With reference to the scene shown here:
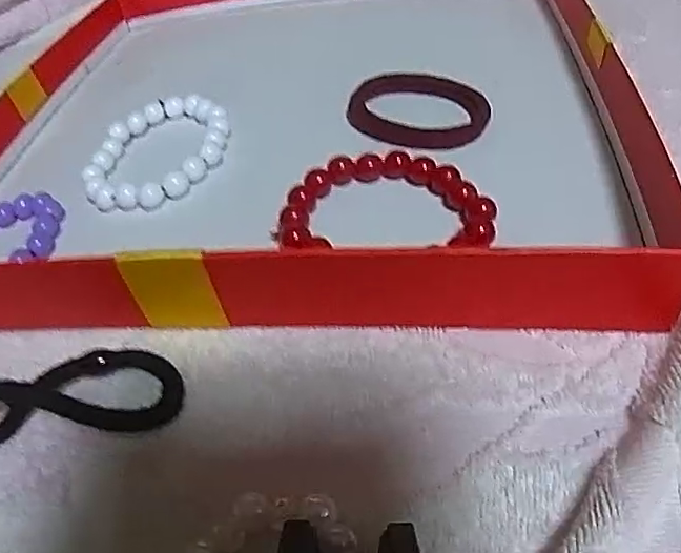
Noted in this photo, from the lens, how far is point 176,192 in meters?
0.223

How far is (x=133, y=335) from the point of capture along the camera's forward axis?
7.25 inches

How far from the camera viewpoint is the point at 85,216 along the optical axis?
0.228 m

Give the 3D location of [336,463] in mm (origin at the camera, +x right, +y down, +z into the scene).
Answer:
(-1, 43, 146)

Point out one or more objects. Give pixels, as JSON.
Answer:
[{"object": "clear pale bead bracelet", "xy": [266, 525]}]

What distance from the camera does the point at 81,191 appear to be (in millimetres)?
241

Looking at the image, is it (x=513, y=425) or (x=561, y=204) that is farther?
(x=561, y=204)

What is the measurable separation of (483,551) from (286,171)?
14.7 centimetres

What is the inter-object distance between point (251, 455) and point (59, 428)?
5.9cm

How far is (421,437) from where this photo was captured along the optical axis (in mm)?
148

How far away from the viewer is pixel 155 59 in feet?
1.072

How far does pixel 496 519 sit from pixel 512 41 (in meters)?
0.237

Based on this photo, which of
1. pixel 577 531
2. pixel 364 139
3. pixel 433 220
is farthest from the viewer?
pixel 364 139

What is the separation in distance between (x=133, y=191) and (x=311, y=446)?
123 mm

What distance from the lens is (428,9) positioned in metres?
0.324

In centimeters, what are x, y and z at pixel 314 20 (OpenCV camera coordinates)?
(-1.4, -13.9, 32.9)

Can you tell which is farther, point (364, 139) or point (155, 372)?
point (364, 139)

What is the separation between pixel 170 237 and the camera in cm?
21.0
